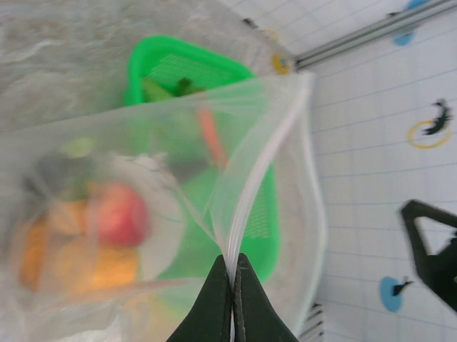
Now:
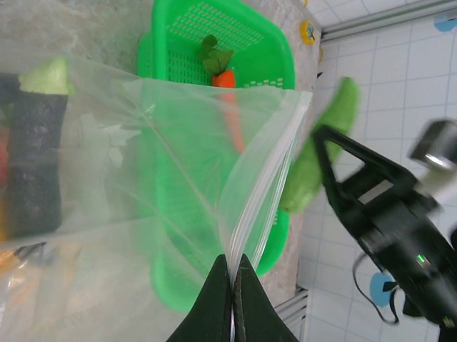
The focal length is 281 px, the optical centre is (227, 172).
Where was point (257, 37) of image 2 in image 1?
[227, 76]
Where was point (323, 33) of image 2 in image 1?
[298, 61]
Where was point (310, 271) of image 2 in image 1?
[320, 285]
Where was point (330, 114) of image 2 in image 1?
moved
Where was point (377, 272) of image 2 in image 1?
[384, 277]
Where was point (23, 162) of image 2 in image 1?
[38, 203]
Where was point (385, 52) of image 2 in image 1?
[355, 70]
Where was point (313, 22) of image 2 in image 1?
[286, 53]
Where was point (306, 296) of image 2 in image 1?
[320, 311]
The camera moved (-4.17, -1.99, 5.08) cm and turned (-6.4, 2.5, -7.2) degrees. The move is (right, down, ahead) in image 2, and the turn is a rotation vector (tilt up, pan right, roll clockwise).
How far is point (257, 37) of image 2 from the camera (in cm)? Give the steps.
Same point in image 1: (227, 76)
Lens distortion: small
Corrected for the turn = (227, 76) rotated by (6.4, -2.5, 7.2) degrees = (229, 39)
Disparity in x = 229 - 257 = -28 px
Pixels from centre = 229 - 227 = 2 px
Depth = (focal length * move right - pixels from centre * move ahead) / disparity = (281 * (-4.17) - 2 * 5.08) / (-28) = (-1171.77 - 10.16) / (-28) = -1181.93 / (-28) = 42.2 cm
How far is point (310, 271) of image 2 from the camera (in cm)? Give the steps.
Same point in image 1: (320, 285)
Lens distortion: small
Corrected for the turn = (320, 285) rotated by (6.4, -2.5, 7.2) degrees = (291, 258)
Disparity in x = 291 - 310 = -19 px
Pixels from centre = 291 - 227 = 64 px
Depth = (focal length * move right - pixels from centre * move ahead) / disparity = (281 * (-4.17) - 64 * 5.08) / (-19) = (-1171.77 - 325.12) / (-19) = -1496.89 / (-19) = 78.8 cm
